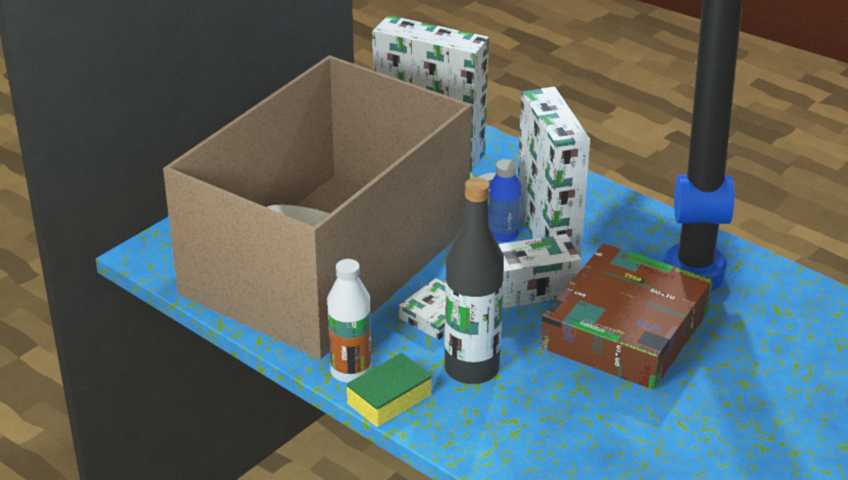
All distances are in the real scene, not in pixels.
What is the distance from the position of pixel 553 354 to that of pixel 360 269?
0.292 metres

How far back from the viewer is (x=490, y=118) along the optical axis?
4.130m

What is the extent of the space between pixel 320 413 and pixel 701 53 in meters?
1.377

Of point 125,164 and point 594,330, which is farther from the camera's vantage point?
point 125,164

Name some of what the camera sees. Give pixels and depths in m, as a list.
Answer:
- sponge [389, 389]: 2.015 m
- box [538, 269]: 2.185 m

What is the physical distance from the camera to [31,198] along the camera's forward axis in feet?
7.662

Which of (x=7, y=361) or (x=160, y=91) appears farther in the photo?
(x=7, y=361)

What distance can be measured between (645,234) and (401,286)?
0.397 meters

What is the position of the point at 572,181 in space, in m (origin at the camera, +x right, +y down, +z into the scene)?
(0.214, -0.084, 2.218)

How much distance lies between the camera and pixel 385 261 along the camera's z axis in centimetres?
218.1

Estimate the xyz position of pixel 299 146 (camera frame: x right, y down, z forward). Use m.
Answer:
(-0.192, -0.144, 2.365)

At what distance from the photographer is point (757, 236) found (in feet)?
12.133

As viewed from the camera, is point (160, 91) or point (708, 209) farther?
point (160, 91)

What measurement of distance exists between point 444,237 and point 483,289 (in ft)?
1.114

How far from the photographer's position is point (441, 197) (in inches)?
89.04

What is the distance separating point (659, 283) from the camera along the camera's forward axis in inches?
85.15

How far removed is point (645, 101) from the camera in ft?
13.795

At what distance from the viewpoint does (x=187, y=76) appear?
247.2 cm
